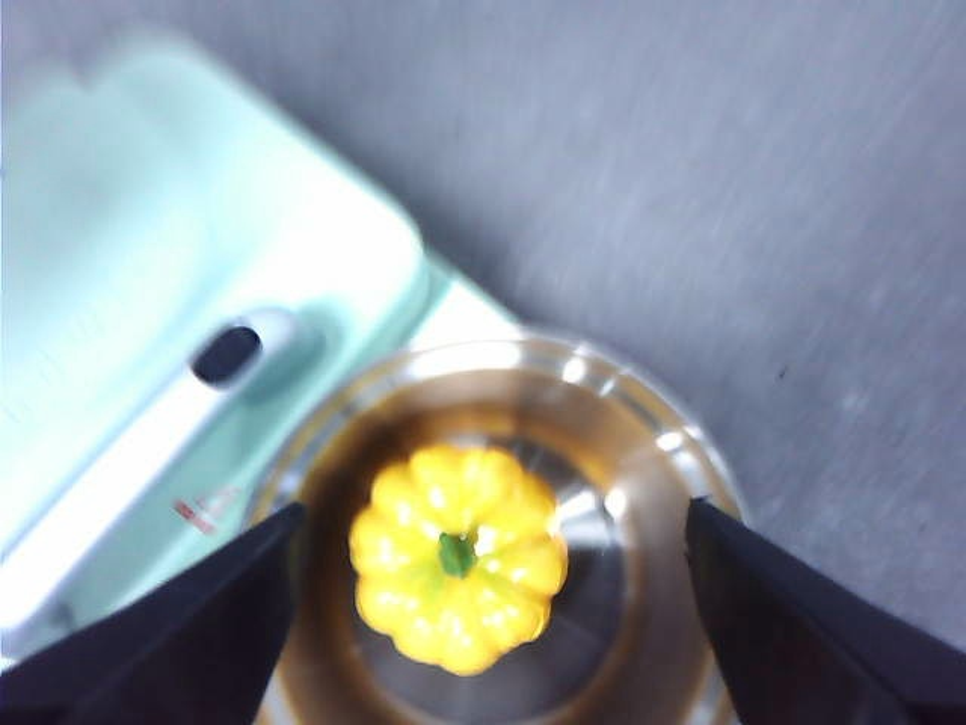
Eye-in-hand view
Q1. How far from the tips of my gripper is the yellow pumpkin at (x=456, y=558)? I need it in centimetres.
A1. roughly 11.4 centimeters

